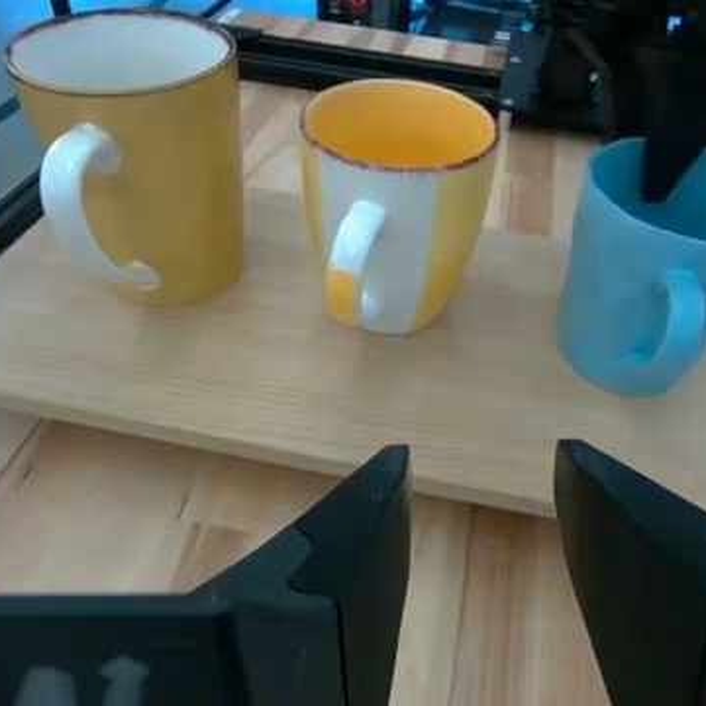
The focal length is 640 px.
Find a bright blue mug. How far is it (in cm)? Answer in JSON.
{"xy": [661, 265], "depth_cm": 26.3}
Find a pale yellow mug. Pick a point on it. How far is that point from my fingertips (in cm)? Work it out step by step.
Where the fingertips would meet: pixel (481, 470), depth: about 11.0 cm
Pale yellow mug: pixel (142, 157), depth: about 26.2 cm
Forward = object depth - fingertip depth = 26.2 - 11.0 = 15.2 cm
Right of the fingertips: about -12.6 cm
Down from the fingertips: about -10.3 cm
Distance = sqrt(forward^2 + right^2 + down^2) = sqrt(15.2^2 + (-12.6)^2 + (-10.3)^2) = 22.3 cm
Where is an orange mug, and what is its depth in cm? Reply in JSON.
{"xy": [397, 197], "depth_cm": 25.2}
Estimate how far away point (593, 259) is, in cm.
28.8
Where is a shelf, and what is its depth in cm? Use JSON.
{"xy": [279, 393], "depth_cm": 30.3}
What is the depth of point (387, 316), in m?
0.317
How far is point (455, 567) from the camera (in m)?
0.296
